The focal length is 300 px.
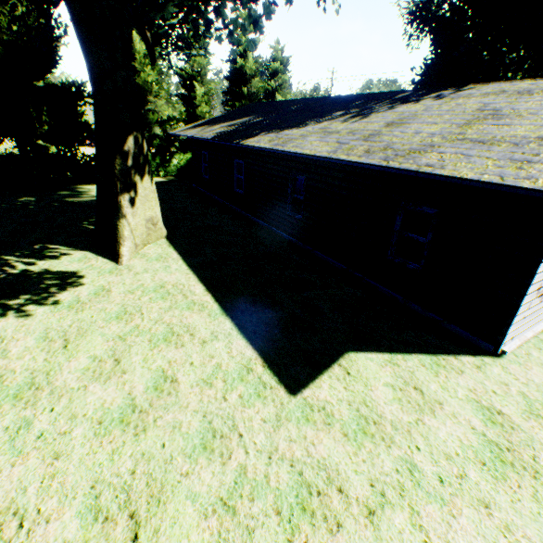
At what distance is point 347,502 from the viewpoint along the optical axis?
12.4ft

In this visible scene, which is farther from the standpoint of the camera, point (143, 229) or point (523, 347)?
point (143, 229)

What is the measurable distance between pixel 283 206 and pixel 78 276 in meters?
7.71

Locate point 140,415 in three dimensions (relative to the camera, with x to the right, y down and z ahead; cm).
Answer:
(-208, 227, 467)

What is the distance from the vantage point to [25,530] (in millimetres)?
3300

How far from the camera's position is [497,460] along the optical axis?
4.41m

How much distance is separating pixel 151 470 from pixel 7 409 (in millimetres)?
2682

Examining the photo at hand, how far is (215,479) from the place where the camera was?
12.8ft

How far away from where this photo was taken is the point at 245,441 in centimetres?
440

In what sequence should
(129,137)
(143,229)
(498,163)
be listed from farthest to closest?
(143,229) > (129,137) > (498,163)

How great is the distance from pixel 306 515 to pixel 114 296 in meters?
6.52

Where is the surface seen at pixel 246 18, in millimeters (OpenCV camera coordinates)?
(-1182, -11975, 13808)

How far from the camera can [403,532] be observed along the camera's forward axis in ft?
11.6

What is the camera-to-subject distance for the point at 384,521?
3628 millimetres

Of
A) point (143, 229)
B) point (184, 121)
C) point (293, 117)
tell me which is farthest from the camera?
point (184, 121)

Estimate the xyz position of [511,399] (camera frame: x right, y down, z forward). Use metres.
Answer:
(4.29, 2.30, 5.44)

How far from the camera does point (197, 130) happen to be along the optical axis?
691 inches

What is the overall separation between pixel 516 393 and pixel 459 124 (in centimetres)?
610

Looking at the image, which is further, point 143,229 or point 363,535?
point 143,229

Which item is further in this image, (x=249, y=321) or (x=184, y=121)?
(x=184, y=121)

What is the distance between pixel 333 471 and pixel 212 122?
19.5 meters

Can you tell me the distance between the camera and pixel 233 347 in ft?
20.5

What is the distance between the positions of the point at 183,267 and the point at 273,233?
493 centimetres
